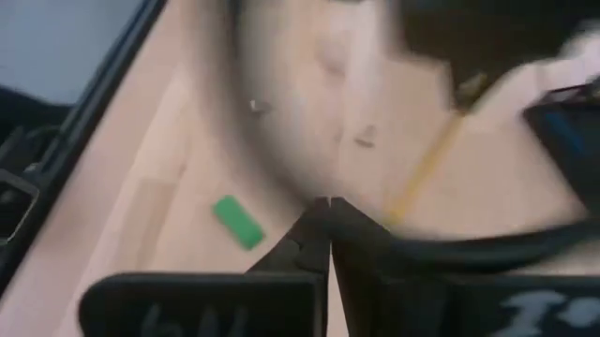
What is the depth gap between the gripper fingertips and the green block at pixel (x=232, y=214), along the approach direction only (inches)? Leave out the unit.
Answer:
5.2
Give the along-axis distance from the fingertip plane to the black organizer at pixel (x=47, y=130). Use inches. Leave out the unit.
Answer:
6.5
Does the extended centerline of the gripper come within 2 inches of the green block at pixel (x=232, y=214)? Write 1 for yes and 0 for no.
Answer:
0
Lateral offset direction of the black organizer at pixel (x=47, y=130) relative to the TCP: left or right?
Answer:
left
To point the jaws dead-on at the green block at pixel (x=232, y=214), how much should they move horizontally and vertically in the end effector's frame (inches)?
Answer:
2.7 to the left, 2.9 down
